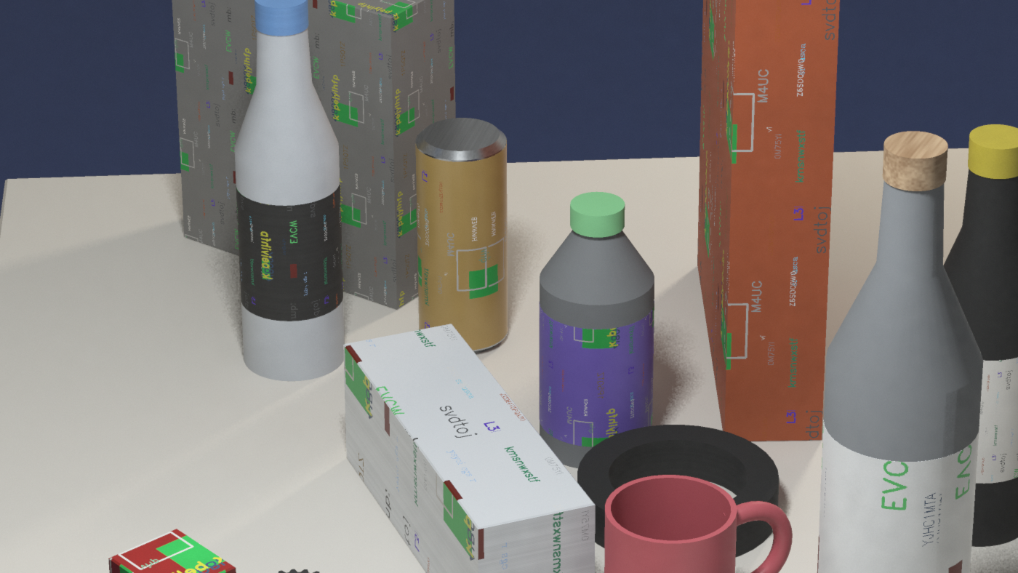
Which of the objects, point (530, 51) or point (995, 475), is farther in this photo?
point (530, 51)

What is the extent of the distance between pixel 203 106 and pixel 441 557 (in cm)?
43.7

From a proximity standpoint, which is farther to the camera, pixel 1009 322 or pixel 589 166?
pixel 589 166

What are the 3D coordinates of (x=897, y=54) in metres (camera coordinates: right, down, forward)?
(0.446, -0.266, 4.172)

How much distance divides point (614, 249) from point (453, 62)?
0.24 meters

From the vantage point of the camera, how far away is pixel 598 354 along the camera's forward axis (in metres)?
2.00

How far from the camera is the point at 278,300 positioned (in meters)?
2.11

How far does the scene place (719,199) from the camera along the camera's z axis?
81.56 inches

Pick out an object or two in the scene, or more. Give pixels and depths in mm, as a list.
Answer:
- box (459, 460): 1904 mm

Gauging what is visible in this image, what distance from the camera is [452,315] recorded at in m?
2.14

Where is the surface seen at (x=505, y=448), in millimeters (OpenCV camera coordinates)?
(-2, 85, 1915)

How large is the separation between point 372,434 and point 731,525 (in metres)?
0.24

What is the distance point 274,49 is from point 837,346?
440 millimetres

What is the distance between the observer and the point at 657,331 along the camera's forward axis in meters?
2.18

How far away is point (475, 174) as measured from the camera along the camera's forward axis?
2099 mm

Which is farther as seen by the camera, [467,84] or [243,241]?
[467,84]

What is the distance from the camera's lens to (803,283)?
201.9cm

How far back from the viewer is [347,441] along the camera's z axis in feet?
6.71
